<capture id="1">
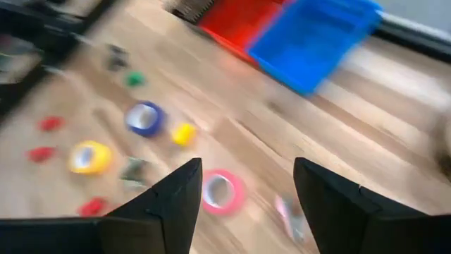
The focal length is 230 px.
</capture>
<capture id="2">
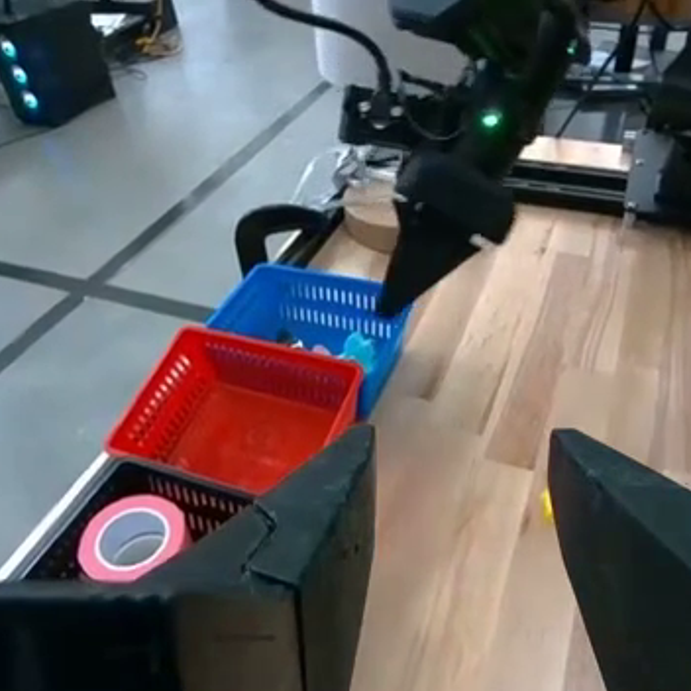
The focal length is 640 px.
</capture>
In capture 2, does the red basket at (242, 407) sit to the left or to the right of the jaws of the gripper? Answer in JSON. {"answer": "left"}
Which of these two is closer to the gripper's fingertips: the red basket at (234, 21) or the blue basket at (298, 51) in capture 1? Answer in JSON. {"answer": "blue basket"}
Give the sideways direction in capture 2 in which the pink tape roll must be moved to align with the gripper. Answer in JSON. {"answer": "right"}
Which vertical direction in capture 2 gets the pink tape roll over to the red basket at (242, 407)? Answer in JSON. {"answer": "up"}
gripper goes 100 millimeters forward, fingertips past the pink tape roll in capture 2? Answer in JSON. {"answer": false}
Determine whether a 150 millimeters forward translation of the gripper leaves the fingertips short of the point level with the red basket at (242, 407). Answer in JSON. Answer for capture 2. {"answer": true}
